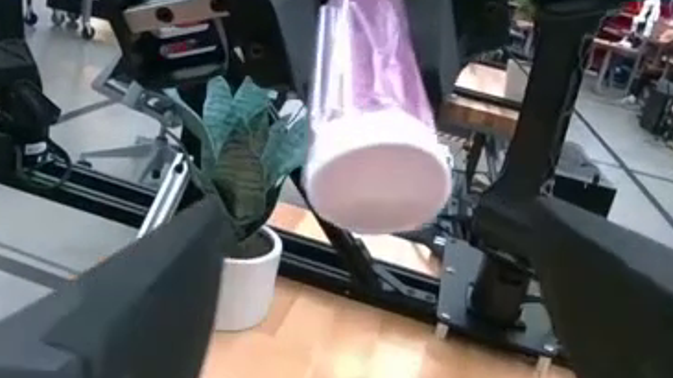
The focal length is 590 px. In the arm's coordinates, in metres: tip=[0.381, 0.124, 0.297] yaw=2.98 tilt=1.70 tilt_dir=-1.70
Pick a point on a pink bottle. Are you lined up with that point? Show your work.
Pink bottle: at (371, 109)
Going straight down, the gripper lands at: (389, 223)
Offset right in the image ≈ -0.007 m
Offset up in the image ≈ 0.010 m
Image right, in the arm's axes = (cos(yaw), sin(yaw)) = (cos(2.98), sin(2.98)) = (-0.987, 0.161)
Image up, in the arm's axes = (-sin(yaw), cos(yaw)) = (-0.161, -0.987)
Move = offset right · image right + offset up · image up = -0.007 · (-0.987, 0.161) + 0.010 · (-0.161, -0.987) = (0.005, -0.011) m
New position = tip + move = (0.381, 0.124) + (0.005, -0.011) = (0.386, 0.113) m
Length of the move = √(0.005² + (-0.011)²) = 0.012 m
Lined up (within 0.02 m)? 0.012 < 0.02, so yes
